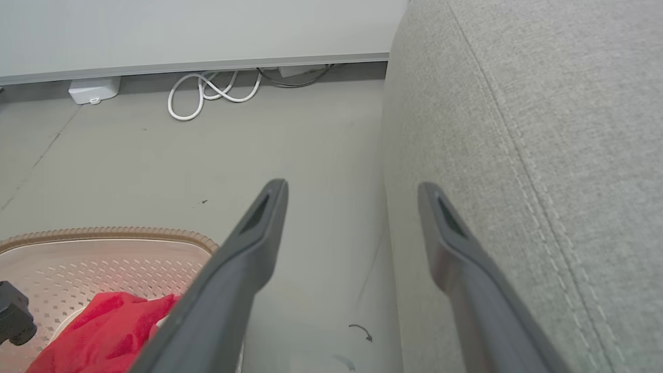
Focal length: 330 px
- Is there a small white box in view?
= yes
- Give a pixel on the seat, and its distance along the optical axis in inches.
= column 601, row 136, 5.3 in
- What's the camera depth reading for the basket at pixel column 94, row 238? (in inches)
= 14.1
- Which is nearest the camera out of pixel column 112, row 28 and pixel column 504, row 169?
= pixel column 504, row 169
